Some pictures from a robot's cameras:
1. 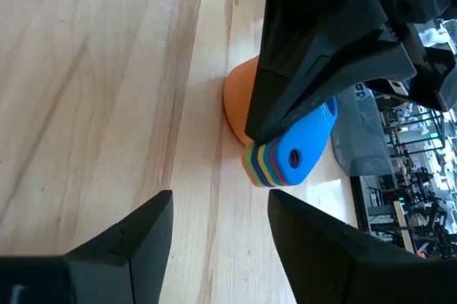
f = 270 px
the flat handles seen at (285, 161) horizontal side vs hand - Right.
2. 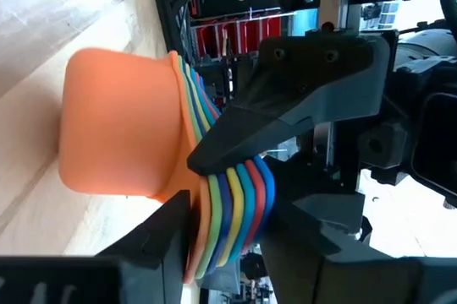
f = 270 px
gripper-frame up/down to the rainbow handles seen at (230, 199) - Up 0.4 inches.
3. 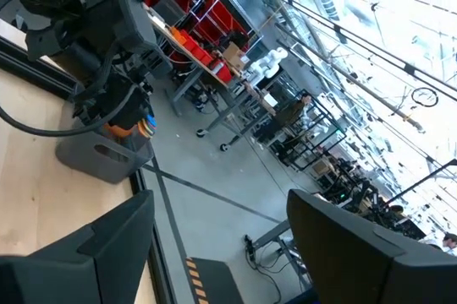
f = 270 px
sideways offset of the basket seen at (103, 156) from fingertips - Left 5.8 inches.
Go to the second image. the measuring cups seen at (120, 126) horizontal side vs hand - Left.
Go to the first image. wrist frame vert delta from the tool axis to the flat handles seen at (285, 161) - Up 0.2 inches.
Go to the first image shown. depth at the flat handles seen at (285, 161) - 5.3 inches.
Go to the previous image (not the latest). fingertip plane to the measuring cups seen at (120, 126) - 0.8 inches.
